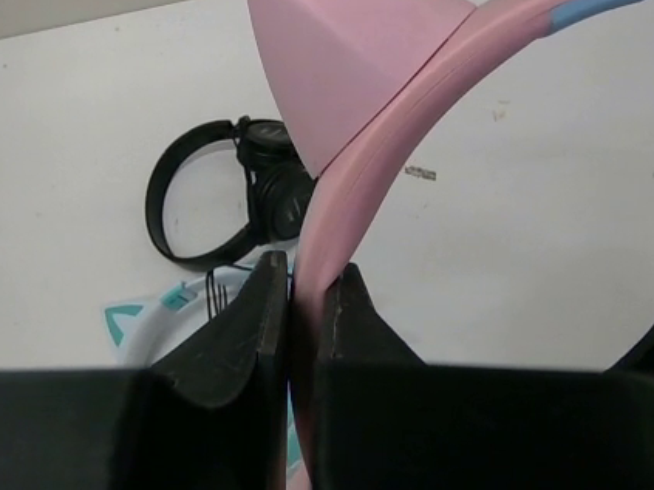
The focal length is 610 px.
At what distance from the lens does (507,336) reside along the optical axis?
0.486 meters

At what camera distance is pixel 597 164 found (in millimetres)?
539

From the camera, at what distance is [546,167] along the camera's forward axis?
1.795ft

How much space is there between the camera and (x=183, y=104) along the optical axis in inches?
25.88

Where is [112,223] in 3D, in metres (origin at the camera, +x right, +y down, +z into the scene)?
(-0.212, -0.022, 0.601)

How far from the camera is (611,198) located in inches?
20.55

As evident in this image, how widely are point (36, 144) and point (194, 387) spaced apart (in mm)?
683

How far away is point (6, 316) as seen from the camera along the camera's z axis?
574mm

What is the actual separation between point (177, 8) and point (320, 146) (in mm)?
689

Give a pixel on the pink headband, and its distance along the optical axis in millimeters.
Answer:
(376, 197), 123 millimeters

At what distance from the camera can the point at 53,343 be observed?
0.553 m

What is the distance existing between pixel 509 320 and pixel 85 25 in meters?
0.617

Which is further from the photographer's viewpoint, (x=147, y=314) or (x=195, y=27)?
(x=195, y=27)

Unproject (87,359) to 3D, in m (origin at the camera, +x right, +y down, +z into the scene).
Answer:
(-0.209, 0.099, 0.540)

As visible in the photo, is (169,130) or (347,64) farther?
(169,130)

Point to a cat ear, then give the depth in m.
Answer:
(342, 34), 0.115 m

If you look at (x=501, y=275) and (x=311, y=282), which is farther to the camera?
(x=501, y=275)

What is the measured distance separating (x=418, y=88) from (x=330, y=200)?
0.028 m

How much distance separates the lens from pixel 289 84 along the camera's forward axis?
12.4 cm
